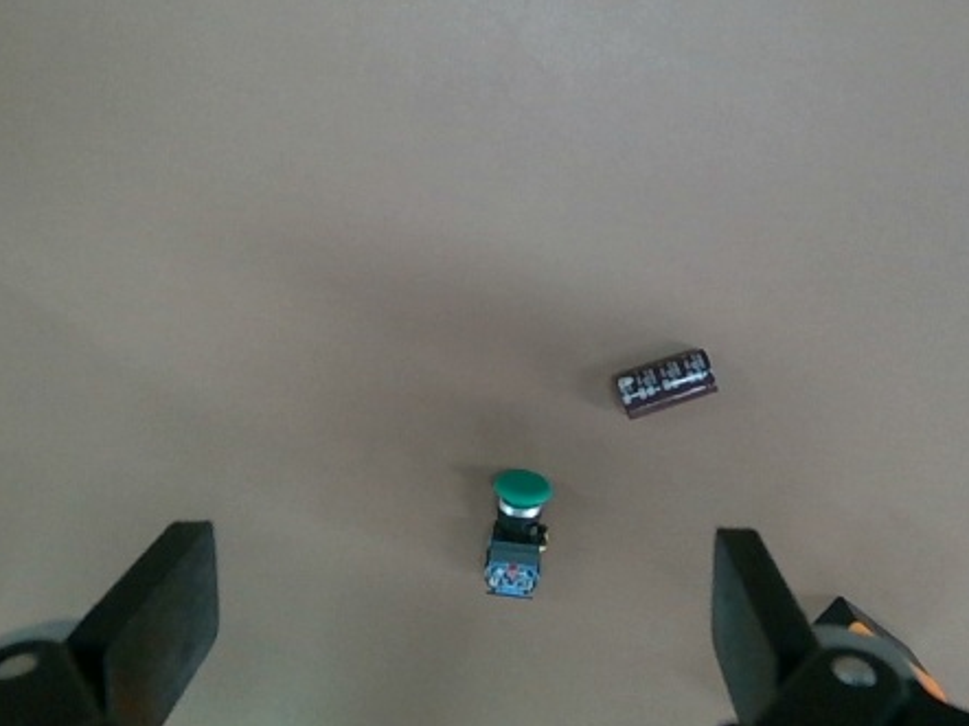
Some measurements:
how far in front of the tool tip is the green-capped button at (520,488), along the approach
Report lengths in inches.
15.1 in
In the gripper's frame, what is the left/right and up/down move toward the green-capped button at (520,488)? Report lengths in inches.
right: 0.3 in, down: 5.9 in
